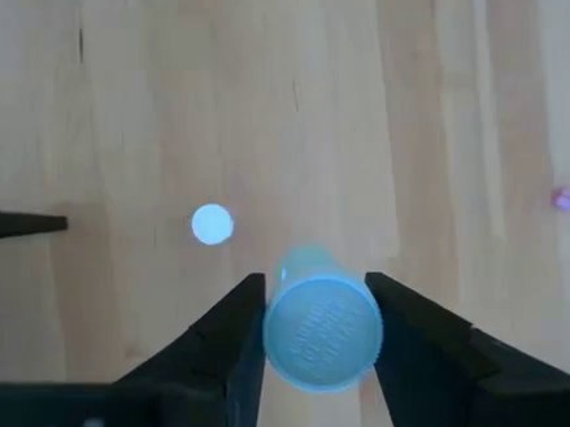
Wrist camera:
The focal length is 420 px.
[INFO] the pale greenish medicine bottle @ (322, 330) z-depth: 85 millimetres
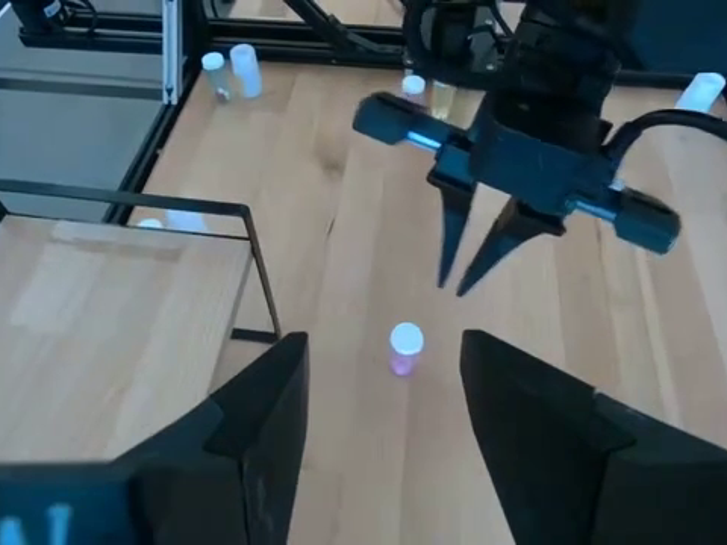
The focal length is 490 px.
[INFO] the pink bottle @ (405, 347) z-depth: 400 millimetres
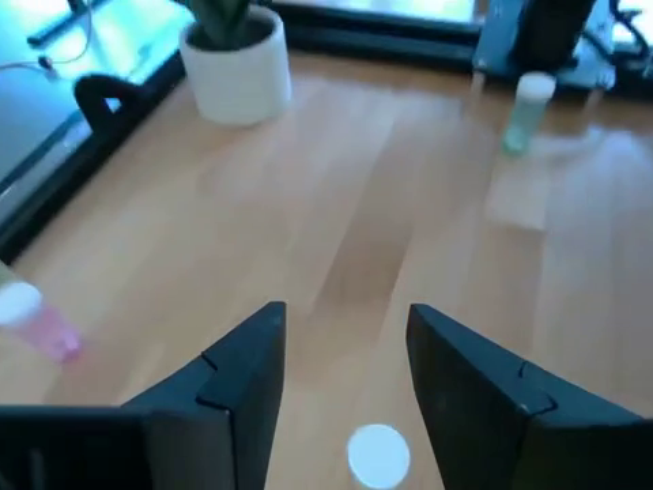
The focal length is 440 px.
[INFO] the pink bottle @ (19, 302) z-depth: 246 millimetres
